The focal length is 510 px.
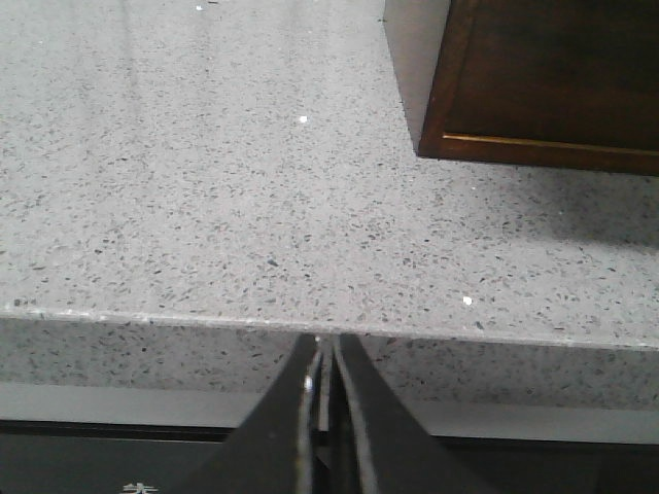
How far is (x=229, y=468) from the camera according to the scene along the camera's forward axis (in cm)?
6.5

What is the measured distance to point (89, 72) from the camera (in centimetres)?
32.4

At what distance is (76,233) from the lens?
20.5cm

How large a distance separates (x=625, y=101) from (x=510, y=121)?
0.179 ft

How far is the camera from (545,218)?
23.8 cm

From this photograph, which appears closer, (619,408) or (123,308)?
(123,308)

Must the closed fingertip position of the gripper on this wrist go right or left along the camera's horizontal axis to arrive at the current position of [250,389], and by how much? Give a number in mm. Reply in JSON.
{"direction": "left", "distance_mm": 29}

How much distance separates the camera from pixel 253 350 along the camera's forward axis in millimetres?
181

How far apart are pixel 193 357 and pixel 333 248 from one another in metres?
0.068

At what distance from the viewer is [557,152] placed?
0.271 m

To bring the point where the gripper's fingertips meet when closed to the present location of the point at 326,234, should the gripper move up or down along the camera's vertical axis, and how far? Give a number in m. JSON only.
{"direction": "up", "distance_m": 0.030}

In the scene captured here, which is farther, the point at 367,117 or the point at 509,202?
the point at 367,117

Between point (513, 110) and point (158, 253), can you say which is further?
point (513, 110)

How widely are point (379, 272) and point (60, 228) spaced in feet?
0.424

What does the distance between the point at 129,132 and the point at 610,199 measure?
250 mm

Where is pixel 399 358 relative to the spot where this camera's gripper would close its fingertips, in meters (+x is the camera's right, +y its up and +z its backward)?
(0.025, -0.015, -0.066)

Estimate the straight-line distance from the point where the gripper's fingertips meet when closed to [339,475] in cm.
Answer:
2.7

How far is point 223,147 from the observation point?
0.266 meters

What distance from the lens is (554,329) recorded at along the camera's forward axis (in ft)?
0.603

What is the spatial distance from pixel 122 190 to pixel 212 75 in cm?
13.8

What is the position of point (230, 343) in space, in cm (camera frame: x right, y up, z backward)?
(-3.5, -4.1, -17.9)

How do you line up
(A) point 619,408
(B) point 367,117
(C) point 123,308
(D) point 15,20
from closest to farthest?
(C) point 123,308 < (A) point 619,408 < (B) point 367,117 < (D) point 15,20

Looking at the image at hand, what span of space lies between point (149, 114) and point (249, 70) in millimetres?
90

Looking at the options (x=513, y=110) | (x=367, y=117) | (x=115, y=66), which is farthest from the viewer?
(x=115, y=66)

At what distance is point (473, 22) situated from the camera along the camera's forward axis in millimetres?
233

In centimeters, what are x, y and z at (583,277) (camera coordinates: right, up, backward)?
(10.3, -2.1, -20.8)

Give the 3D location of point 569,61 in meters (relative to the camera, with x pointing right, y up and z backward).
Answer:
(0.113, 0.078, -0.242)
